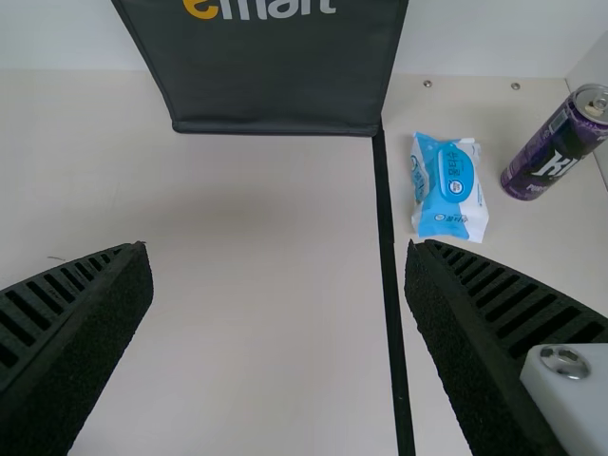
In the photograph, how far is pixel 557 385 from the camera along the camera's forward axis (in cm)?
5.7

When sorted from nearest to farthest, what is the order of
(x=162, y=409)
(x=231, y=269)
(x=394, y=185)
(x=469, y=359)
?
(x=469, y=359) → (x=162, y=409) → (x=231, y=269) → (x=394, y=185)

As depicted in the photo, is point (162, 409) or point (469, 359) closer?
point (469, 359)

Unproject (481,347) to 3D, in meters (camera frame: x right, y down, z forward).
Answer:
(0.034, 0.023, 0.071)

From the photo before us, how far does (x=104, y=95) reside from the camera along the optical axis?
56.3 cm

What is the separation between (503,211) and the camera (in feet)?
1.607

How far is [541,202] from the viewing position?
1.628 ft

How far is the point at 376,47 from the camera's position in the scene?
1.351 ft

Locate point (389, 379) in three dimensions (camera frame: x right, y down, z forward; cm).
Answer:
(9.2, 16.3, 40.0)

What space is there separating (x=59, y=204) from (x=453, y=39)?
592 mm

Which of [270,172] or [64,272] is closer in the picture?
[64,272]

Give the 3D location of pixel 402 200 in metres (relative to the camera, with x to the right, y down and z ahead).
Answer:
(0.129, -0.035, 0.494)

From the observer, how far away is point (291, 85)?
460 mm

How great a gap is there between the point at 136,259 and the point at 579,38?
2.227 feet

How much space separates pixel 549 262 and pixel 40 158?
0.689m

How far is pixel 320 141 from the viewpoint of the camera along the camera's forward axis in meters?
0.532

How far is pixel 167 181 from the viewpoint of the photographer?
1.639ft

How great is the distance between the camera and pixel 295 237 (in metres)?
0.468

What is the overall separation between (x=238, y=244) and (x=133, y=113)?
27.0cm

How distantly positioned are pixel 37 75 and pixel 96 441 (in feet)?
1.773

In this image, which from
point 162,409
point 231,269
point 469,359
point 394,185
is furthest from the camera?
point 394,185

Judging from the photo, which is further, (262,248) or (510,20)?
(510,20)

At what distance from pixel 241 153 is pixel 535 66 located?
47.4cm
